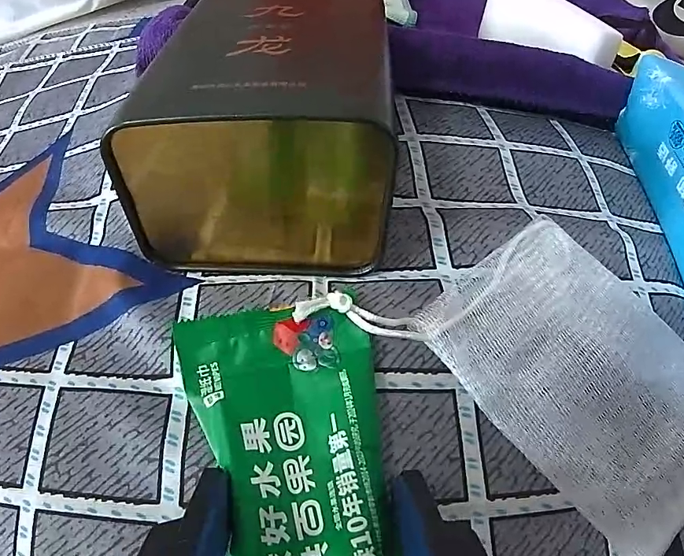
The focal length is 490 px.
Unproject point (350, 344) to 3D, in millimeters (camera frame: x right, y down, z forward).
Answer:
(2, 18, 134)

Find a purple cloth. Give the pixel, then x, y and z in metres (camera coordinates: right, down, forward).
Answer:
(476,50), at (0.066, -0.113, 0.212)

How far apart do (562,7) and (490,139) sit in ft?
0.369

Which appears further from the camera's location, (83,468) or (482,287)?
(482,287)

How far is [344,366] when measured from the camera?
0.129m

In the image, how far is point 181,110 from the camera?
0.381ft

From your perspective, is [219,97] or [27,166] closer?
[219,97]

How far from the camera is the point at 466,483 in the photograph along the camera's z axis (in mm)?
120

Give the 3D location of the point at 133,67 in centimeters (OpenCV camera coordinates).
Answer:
(-11.8, -12.9, 24.7)

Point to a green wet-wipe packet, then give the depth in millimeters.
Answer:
[310, 523], 105 millimeters

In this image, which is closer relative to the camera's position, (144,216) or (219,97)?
(219,97)

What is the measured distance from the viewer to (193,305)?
0.151 m

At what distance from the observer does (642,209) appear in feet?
0.669

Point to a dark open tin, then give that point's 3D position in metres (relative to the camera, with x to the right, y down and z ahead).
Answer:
[256,128], at (-0.021, -0.038, 0.117)

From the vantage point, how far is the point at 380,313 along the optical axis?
15.2 cm

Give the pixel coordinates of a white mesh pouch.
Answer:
(578, 388)

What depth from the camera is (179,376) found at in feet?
0.444

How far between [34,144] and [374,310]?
7.74 inches

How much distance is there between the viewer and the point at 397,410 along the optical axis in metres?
0.133

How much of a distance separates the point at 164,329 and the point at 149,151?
2.22 inches

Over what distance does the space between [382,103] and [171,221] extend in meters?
0.074
